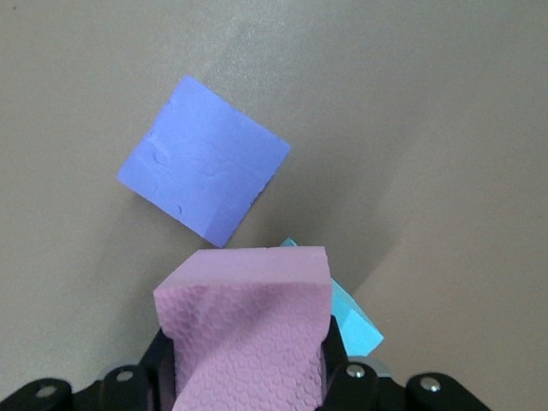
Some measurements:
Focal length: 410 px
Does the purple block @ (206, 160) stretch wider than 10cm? no
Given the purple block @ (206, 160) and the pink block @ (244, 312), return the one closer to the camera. the pink block
